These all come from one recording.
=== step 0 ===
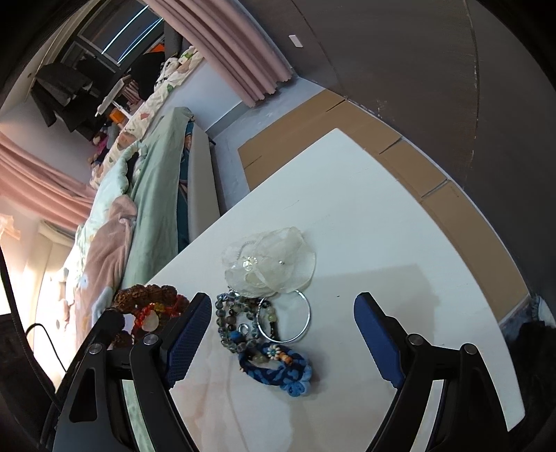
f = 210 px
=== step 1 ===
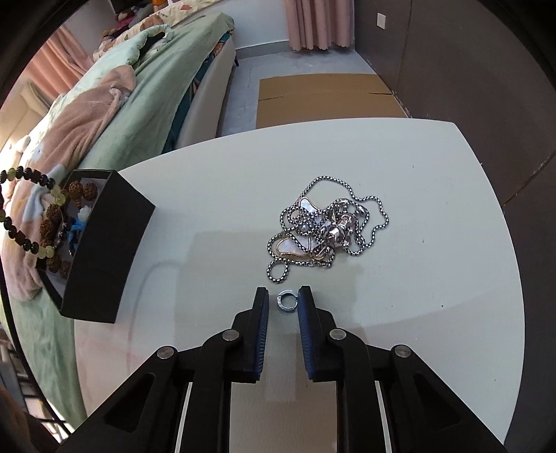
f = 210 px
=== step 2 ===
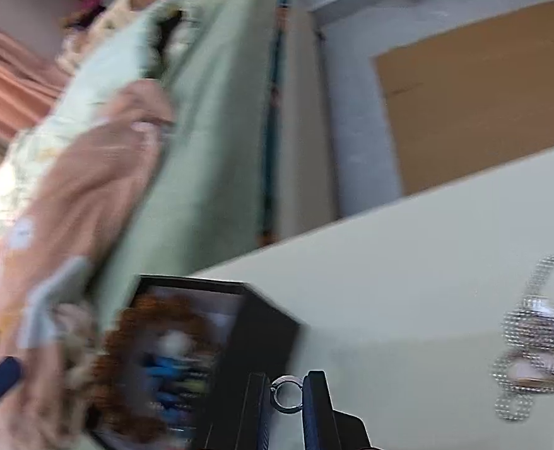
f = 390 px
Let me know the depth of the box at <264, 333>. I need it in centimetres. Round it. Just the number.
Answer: 19
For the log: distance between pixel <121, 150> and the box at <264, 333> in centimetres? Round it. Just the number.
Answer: 41
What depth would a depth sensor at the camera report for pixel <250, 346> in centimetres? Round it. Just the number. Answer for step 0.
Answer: 18
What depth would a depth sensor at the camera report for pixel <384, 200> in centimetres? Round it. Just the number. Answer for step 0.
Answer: 17
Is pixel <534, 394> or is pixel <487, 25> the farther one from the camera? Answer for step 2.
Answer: pixel <487, 25>
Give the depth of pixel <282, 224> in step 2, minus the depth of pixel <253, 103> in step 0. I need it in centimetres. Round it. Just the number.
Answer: -73
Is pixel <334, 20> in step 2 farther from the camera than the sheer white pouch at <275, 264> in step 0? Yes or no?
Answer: yes
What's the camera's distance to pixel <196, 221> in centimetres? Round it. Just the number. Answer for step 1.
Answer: 16
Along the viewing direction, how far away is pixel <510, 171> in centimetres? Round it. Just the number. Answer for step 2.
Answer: 20
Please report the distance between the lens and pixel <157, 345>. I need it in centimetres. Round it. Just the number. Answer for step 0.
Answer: 7
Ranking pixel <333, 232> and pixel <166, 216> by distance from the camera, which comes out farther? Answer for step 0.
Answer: pixel <166, 216>
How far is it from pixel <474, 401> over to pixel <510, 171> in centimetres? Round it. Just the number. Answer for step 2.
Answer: 13
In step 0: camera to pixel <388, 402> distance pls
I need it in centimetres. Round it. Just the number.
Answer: 11
